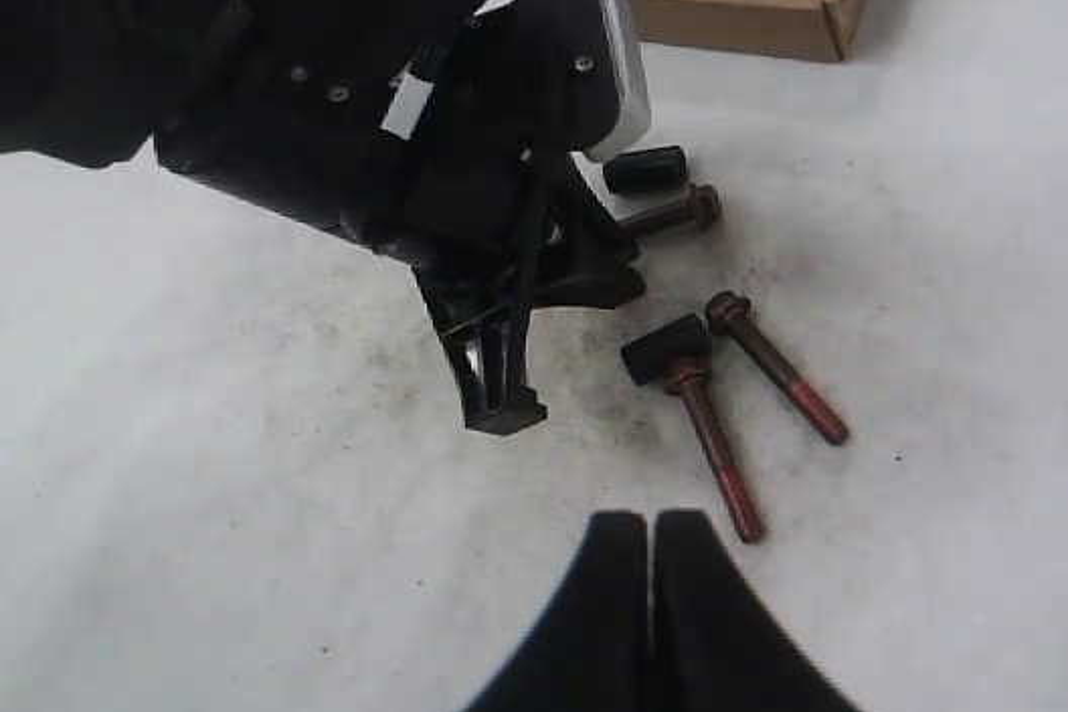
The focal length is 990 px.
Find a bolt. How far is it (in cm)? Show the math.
Position in the image: (731, 310)
Endpoints: (713, 299), (848, 427)
Span in the image = √((848 − 713)² + (427 − 299)²) = 186 px
Physical span ≈ 7.2 cm
Depth = focal length × physical span / span in the image = 990 × 7.2 / 186 = 38.3 cm
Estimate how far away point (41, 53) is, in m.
0.222
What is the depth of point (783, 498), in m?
0.367
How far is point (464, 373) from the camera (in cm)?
32.8
